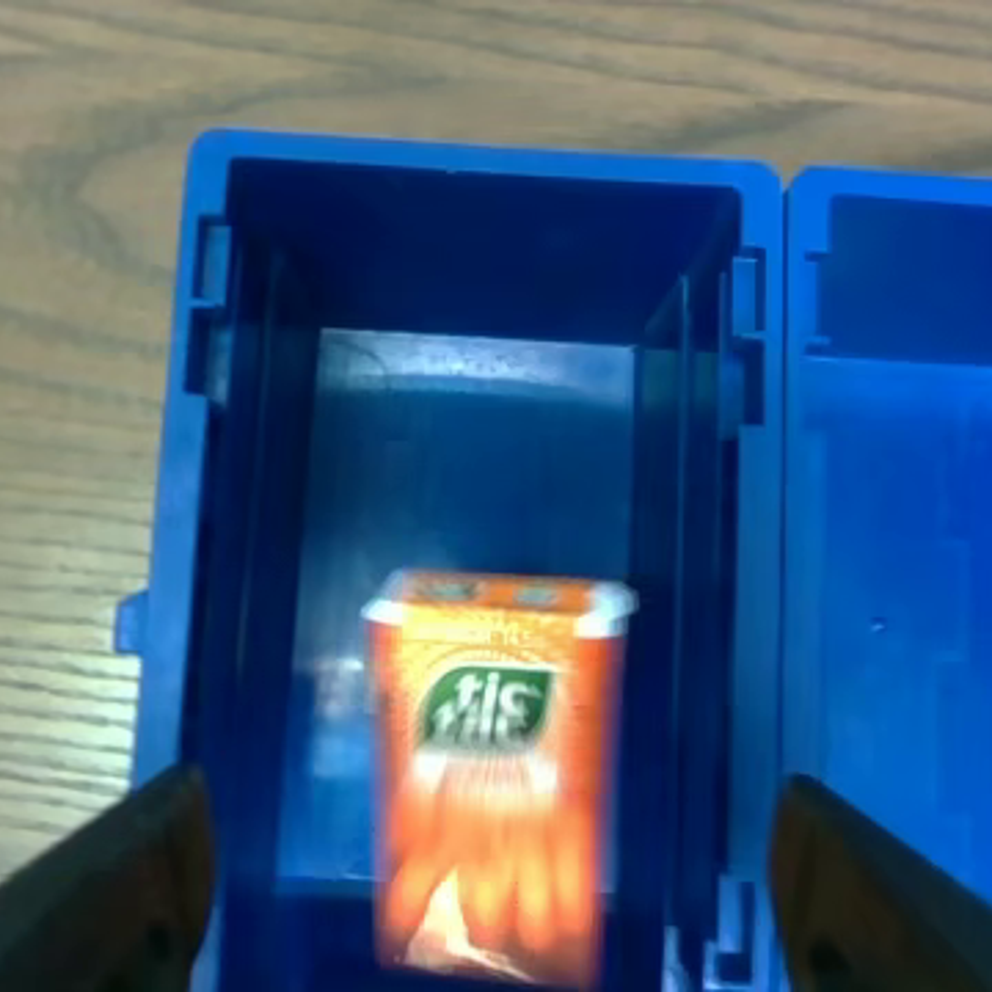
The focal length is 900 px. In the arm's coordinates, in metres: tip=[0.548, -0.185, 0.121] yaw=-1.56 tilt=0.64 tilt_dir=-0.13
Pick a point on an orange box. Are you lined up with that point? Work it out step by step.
Orange box: at (494, 646)
Going straight down, the gripper lands at: (456, 756)
Error right in the picture ≈ 0.006 m
Error up in the picture ≈ 0.019 m
Picture right, in the arm's axes = (cos(yaw), sin(yaw)) = (cos(-1.56), sin(-1.56)) = (0.011, -1.000)
Picture up, in the arm's axes = (-sin(yaw), cos(yaw)) = (1.000, 0.011)
Move = error right × picture right + error up × picture up = 0.006 × (0.011, -1.000) + 0.019 × (1.000, 0.011) = (0.019, -0.006) m
Target = tip + move = (0.548, -0.185) + (0.019, -0.006) = (0.567, -0.191) m
Length of the move = √(0.019² + (-0.006)²) = 0.01992 m
Lined up (within 0.02 m)? 0.01992 < 0.02, so yes
